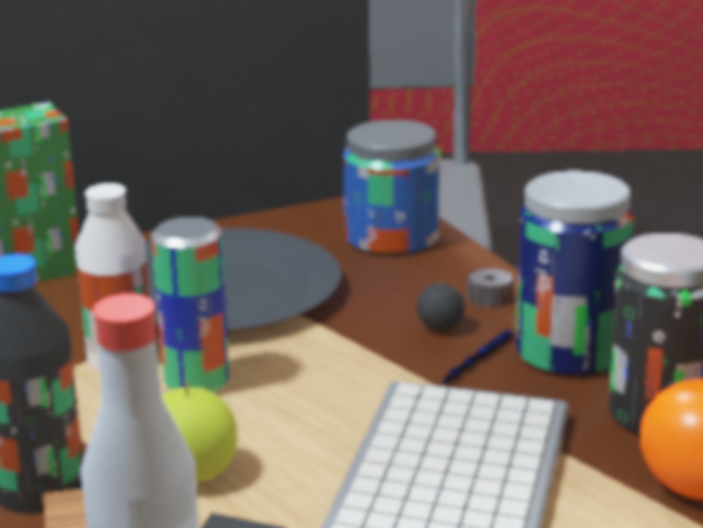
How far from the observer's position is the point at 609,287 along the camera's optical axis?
1.05 meters

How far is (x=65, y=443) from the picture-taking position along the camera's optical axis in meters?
0.89

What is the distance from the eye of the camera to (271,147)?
1.49 metres

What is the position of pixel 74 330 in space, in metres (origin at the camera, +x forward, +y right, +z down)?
(1.158, -0.242, 0.059)

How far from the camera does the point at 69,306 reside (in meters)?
1.20

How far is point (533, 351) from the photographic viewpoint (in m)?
1.08

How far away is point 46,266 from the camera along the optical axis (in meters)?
1.25

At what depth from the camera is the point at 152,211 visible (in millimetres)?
1456

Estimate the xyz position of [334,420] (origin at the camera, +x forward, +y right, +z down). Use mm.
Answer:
(1018, -14, 117)

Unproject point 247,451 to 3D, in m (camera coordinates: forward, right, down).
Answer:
(0.978, -0.076, 0.136)

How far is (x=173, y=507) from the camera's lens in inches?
27.10

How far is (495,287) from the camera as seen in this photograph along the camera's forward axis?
1.19m
